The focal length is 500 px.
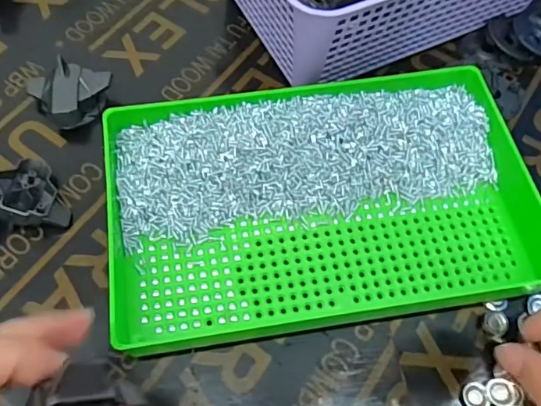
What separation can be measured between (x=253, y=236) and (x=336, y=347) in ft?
0.26

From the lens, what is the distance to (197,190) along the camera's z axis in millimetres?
295

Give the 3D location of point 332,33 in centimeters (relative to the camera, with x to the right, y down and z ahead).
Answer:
(3.7, -10.3, 30.3)

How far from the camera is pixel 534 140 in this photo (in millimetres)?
357

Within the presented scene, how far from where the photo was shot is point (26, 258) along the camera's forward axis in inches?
11.75

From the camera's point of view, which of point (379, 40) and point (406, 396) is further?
point (379, 40)

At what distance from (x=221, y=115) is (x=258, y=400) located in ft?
0.55

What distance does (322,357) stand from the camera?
281 millimetres

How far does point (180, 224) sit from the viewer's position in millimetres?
295

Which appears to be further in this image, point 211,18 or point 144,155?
point 211,18

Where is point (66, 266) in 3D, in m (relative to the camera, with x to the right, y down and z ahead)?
(-0.125, 0.039, 0.298)

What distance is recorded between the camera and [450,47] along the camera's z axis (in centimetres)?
39.5

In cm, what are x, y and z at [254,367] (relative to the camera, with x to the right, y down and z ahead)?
(-0.9, 9.2, 27.6)

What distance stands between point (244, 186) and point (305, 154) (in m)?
0.04

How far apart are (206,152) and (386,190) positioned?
114 mm

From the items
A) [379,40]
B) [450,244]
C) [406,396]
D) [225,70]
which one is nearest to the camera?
[406,396]

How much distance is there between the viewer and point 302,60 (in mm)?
334

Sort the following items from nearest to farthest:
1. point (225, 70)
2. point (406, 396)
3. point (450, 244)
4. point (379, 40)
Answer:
1. point (406, 396)
2. point (450, 244)
3. point (379, 40)
4. point (225, 70)

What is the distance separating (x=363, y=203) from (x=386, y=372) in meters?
0.10

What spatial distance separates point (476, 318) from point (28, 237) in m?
0.28

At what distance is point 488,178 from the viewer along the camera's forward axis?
32.0cm

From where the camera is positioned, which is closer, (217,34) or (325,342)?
(325,342)

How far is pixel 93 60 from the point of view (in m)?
0.37
